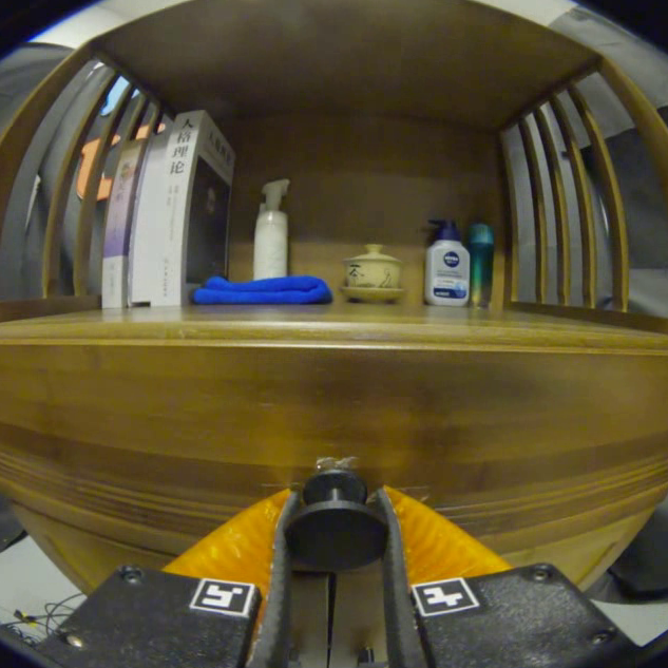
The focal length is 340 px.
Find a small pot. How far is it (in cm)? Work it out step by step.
Pixel: (373, 268)
Edges: (344, 265), (401, 267)
Span in the image = √((401 − 344)² + (267 − 265)²) = 57 px
Physical span ≈ 7.0 cm
Distance from the camera = focal length × physical span ÷ span in the image = 340 × 7.0 ÷ 57 = 41.8 cm
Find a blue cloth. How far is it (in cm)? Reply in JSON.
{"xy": [298, 289], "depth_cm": 33.5}
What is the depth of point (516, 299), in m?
0.451
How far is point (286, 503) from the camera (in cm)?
12.4
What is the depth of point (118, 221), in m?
0.284
